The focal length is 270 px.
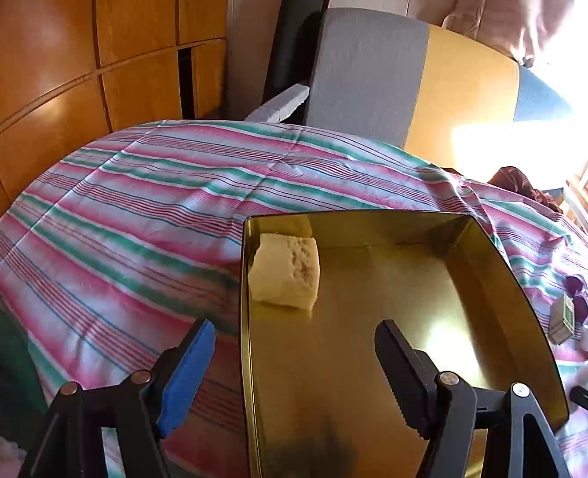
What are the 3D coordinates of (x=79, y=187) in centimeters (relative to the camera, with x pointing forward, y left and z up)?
(36.0, 37.8, 9.5)

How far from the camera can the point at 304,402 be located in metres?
0.18

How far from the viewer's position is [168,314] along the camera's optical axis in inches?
8.88

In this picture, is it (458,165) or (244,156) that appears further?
(458,165)

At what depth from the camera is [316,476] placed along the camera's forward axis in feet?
0.45

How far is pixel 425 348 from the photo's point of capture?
0.21 metres

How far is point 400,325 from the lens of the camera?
0.23 meters

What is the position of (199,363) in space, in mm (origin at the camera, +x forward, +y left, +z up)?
(94, 37, -49)

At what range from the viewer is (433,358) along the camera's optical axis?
0.683 feet

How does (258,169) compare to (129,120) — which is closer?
(258,169)

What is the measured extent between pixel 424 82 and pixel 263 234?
2.772 ft

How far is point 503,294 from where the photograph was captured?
0.747ft

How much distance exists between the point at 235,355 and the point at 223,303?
5.4cm

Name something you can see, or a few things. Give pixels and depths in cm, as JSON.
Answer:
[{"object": "yellow sponge", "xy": [286, 272], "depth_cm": 23.0}, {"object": "gold tin tray", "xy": [515, 293], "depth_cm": 21.0}]

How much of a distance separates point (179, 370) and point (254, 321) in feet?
0.50

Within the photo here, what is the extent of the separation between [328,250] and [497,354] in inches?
8.85

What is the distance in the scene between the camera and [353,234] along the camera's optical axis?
11.35 inches

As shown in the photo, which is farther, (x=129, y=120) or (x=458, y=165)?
(x=458, y=165)
